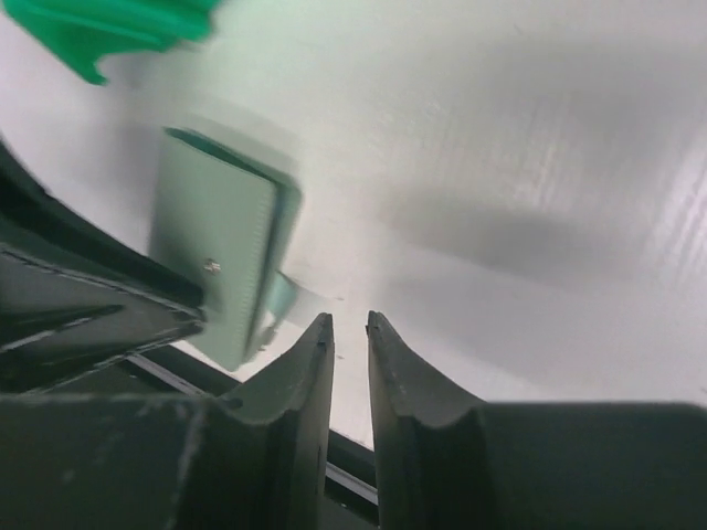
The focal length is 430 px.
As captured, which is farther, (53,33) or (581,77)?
(53,33)

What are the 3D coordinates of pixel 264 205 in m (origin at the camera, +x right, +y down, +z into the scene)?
(-0.043, -0.029, 0.199)

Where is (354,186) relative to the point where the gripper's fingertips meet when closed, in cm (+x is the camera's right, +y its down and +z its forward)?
(-0.1, -5.5, 4.3)

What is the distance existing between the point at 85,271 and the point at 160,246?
69mm

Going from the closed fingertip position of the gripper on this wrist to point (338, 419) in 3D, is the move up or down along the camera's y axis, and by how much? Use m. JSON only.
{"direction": "down", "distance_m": 0.059}

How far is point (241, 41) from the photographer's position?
0.686 feet

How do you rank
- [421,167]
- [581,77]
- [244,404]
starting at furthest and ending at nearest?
[421,167]
[581,77]
[244,404]

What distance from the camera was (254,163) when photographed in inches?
8.53

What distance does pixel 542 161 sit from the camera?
157mm

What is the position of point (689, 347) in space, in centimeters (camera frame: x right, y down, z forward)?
(11.3, 2.7, 14.8)

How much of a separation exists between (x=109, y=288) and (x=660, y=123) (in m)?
0.211

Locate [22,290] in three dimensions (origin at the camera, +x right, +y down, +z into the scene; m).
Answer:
(-0.129, 0.008, 0.163)

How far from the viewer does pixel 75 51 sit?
0.192 meters

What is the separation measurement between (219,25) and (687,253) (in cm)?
22.6

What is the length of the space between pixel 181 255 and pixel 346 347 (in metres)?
0.100

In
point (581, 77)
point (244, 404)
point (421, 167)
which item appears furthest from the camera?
point (421, 167)

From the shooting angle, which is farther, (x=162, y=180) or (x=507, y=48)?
(x=162, y=180)

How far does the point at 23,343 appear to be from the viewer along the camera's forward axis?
0.165 m

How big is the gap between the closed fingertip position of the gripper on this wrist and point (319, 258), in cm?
6.6

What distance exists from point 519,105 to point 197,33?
0.478 feet

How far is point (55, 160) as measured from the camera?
298 mm

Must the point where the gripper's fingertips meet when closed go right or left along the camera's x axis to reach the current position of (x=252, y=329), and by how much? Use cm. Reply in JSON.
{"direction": "left", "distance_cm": 5.3}

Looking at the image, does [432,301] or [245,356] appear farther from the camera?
[245,356]

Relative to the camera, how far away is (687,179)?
140 millimetres

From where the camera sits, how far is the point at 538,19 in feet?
0.491

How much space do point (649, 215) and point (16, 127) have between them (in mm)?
399

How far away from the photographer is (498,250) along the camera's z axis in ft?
0.558
